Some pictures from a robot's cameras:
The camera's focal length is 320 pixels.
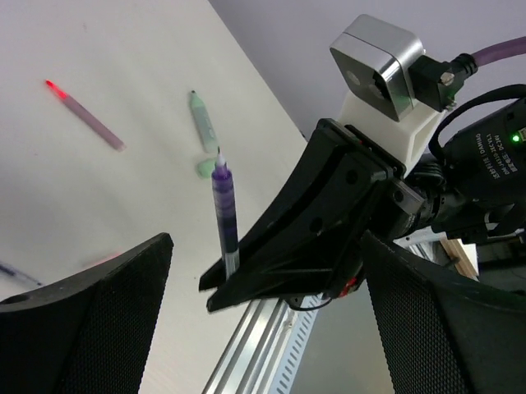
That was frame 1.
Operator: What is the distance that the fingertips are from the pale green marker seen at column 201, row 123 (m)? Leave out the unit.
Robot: 0.383
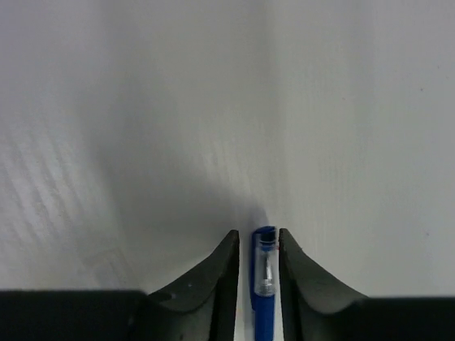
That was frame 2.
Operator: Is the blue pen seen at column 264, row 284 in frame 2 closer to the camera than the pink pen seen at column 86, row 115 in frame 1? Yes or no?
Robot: yes
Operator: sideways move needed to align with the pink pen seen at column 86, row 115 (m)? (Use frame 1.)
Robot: left 0.207
